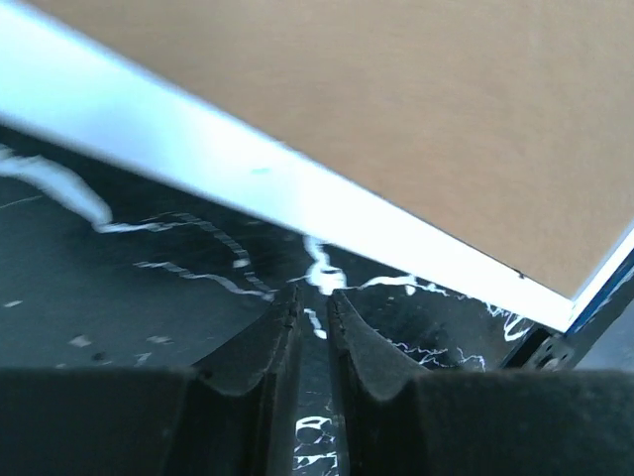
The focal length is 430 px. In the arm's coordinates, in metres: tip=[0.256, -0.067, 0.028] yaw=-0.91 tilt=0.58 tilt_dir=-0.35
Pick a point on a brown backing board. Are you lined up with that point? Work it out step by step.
Brown backing board: pixel (512, 113)
Where the gripper would land: (298, 274)
Gap right in the picture ≈ 0.072 m
Gap up in the picture ≈ 0.054 m
Picture right, in the arm's axes = (cos(yaw), sin(yaw)) = (cos(-0.91), sin(-0.91)) = (0.614, -0.790)
Picture up, in the arm's axes = (-sin(yaw), cos(yaw)) = (0.790, 0.614)
Move = gap right · picture right + gap up · picture up = 0.072 · (0.614, -0.790) + 0.054 · (0.790, 0.614) = (0.087, -0.024) m
New position = tip + move = (0.256, -0.067) + (0.087, -0.024) = (0.343, -0.091) m
Distance to move = √(0.087² + (-0.024)²) = 0.090 m
Lined up (within 0.02 m)? 0.090 ≥ 0.02, so no
